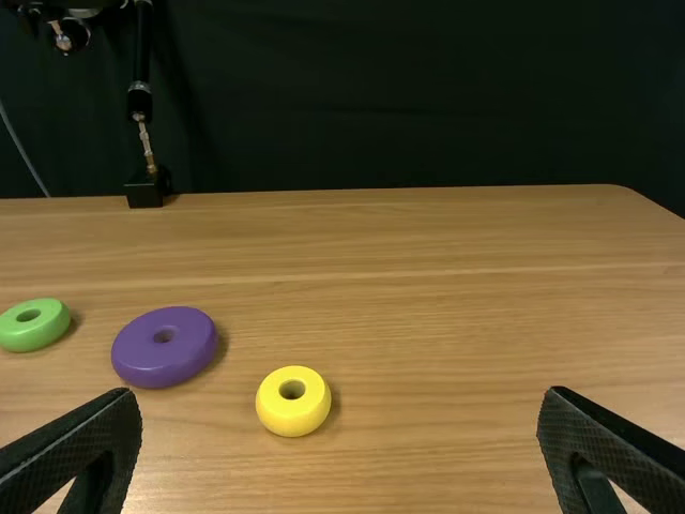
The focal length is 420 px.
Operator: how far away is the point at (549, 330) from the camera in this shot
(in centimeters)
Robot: 34.7
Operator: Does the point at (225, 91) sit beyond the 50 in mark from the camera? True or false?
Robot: False
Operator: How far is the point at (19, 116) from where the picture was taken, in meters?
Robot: 0.641
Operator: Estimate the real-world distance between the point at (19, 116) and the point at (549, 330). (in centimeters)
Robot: 78.7
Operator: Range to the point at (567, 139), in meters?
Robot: 0.674
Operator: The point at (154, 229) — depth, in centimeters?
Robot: 51.4
